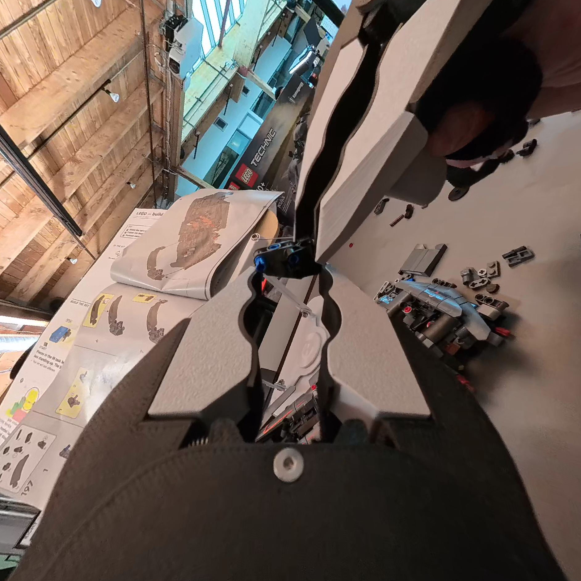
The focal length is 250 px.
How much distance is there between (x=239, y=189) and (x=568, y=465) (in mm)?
548

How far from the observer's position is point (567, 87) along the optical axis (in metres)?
0.122

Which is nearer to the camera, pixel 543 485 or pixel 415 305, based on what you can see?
pixel 543 485

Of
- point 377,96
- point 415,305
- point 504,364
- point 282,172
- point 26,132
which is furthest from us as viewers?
point 26,132

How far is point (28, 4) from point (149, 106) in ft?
7.771

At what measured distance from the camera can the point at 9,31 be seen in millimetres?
2296

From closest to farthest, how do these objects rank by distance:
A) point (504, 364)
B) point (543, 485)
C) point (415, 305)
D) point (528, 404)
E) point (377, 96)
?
point (377, 96) < point (543, 485) < point (528, 404) < point (504, 364) < point (415, 305)

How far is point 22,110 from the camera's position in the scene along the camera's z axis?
273.1 cm

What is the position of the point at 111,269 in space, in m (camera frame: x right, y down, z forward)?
(-0.271, -0.032, 0.378)

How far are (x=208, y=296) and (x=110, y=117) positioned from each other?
18.651ft

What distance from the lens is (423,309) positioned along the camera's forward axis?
0.799 ft

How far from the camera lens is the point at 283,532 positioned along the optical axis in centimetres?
4.1

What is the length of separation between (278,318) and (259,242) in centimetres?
32.3

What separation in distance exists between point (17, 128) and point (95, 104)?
4.954 ft

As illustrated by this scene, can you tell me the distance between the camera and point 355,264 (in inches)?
17.24

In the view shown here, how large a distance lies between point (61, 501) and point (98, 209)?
6355 mm

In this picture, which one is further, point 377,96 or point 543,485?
point 543,485

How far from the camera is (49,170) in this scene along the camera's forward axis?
363.5 centimetres

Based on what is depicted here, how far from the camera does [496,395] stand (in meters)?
0.178

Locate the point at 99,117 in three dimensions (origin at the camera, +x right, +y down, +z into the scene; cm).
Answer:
(-303.4, -275.5, 397.6)

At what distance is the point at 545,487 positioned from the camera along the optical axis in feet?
0.456

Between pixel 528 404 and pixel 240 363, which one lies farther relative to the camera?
pixel 528 404

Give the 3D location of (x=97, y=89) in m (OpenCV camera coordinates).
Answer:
(-2.776, -2.897, 3.612)
